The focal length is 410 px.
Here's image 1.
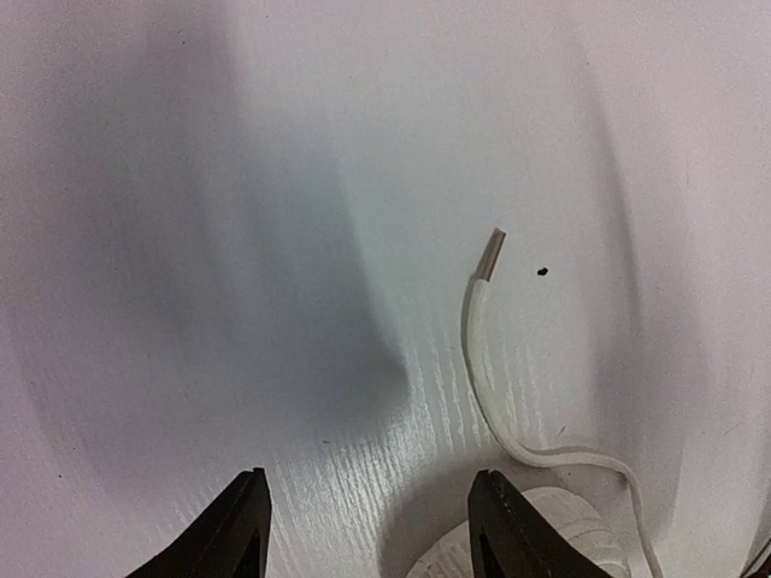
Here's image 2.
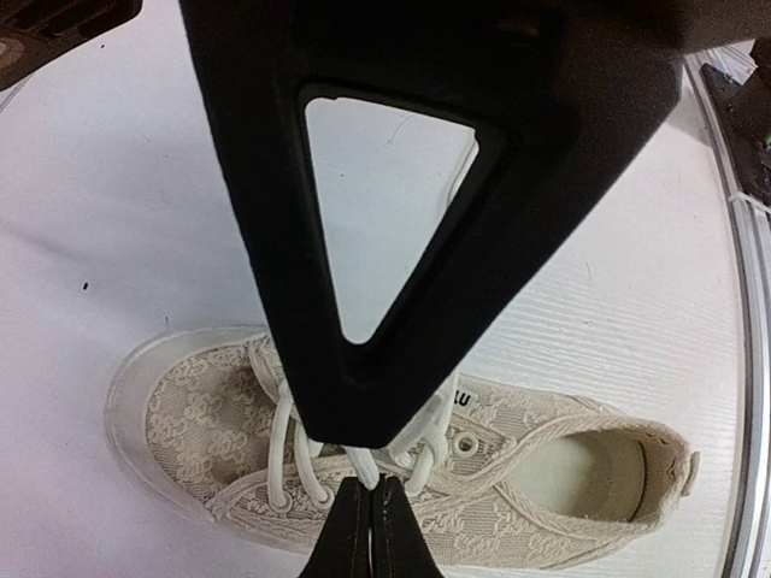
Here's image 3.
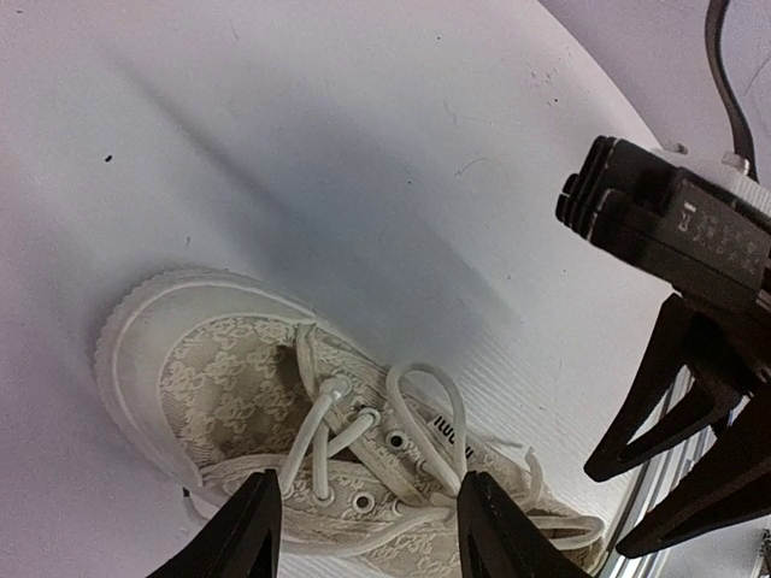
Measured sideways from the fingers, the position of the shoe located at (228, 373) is 2.2 inches to the left.
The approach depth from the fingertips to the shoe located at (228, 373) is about 2.2 inches.
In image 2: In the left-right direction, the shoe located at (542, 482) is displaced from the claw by 2.7 inches to the right.
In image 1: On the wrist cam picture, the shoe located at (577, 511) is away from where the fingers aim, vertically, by 1.9 inches down.
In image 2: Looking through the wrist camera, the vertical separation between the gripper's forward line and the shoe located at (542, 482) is 1.9 inches down.
